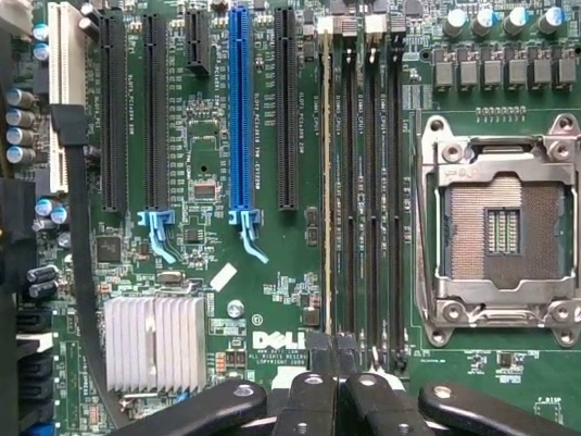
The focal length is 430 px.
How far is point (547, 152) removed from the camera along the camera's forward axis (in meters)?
0.181

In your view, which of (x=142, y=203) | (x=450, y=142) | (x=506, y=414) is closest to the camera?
(x=506, y=414)

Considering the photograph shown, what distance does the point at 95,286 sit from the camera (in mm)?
208

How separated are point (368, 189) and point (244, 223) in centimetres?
5.7

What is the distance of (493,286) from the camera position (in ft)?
0.606

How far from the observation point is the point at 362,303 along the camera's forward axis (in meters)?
0.193

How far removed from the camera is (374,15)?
175mm

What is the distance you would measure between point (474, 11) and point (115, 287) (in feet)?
0.691

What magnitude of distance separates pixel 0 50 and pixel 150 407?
0.605ft

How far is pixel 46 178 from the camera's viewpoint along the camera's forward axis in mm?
206

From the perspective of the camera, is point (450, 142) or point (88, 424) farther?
point (88, 424)

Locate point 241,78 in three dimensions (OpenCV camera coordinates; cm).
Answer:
(-2.2, -6.3, 19.4)

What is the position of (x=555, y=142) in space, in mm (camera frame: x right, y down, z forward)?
(114, -32, 180)

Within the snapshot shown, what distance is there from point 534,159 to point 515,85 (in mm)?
33

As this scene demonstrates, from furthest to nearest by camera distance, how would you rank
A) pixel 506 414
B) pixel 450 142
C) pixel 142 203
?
pixel 142 203 > pixel 450 142 > pixel 506 414

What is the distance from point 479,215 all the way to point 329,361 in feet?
0.331

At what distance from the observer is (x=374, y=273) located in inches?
7.57

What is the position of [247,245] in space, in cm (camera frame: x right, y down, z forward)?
(-1.9, 1.2, 18.5)

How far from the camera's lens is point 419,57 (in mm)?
190

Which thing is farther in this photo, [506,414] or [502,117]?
[502,117]

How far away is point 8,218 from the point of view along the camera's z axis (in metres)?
0.190

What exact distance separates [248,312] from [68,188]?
0.098 meters
